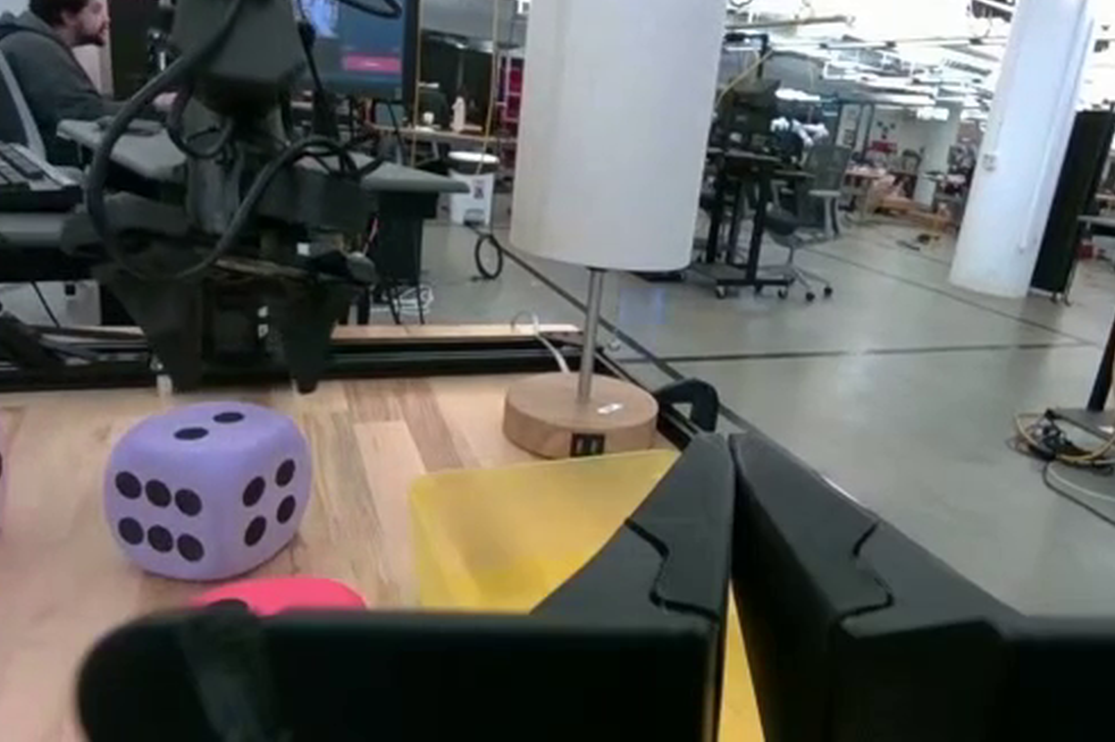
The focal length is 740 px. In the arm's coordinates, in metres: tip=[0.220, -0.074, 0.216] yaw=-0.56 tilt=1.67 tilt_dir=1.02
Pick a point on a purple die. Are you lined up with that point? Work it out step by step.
Purple die: at (210, 470)
Spot straight below the gripper: below the image
Gap right in the image: about -0.235 m
Gap up in the image: about 0.267 m
Image right, in the arm's axes = (cos(yaw), sin(yaw)) = (cos(-0.56), sin(-0.56)) = (0.847, -0.531)
Image up, in the arm's axes = (-sin(yaw), cos(yaw)) = (0.531, 0.847)
Move = gap right * image right + gap up * image up = -0.235 * (0.847, -0.531) + 0.267 * (0.531, 0.847) = (-0.057, 0.351) m
Target = tip + move = (0.220, -0.074) + (-0.057, 0.351) = (0.163, 0.277) m
Distance to move = sqrt((-0.057)^2 + 0.351^2) = 0.356 m
Lined up (within 0.02 m)? 0.356 >= 0.02, so no
